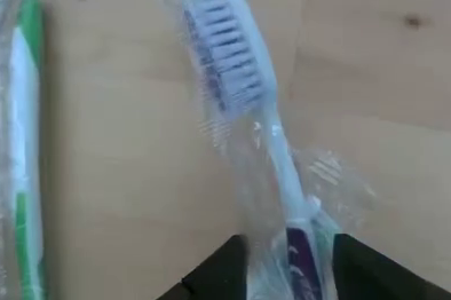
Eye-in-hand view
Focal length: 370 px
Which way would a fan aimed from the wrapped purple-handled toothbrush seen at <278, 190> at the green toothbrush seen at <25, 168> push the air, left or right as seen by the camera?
Left
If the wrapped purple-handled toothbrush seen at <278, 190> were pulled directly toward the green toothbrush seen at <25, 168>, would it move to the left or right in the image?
Left
